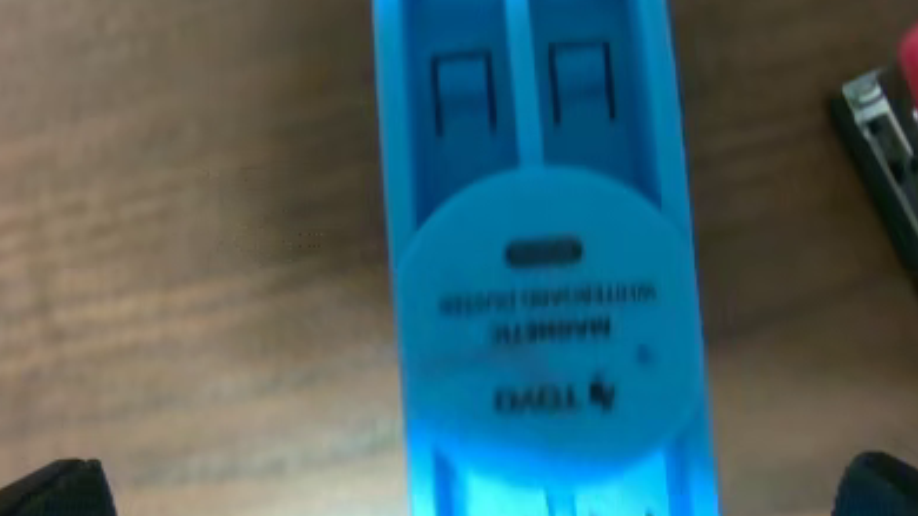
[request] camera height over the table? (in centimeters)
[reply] 15.5
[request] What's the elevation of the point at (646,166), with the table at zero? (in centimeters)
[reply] 2.4
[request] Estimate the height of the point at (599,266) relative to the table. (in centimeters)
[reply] 2.7
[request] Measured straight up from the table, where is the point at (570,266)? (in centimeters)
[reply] 2.7
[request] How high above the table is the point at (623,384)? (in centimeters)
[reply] 2.7
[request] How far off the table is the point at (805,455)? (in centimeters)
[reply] 0.0
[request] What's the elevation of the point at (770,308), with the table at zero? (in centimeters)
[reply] 0.0
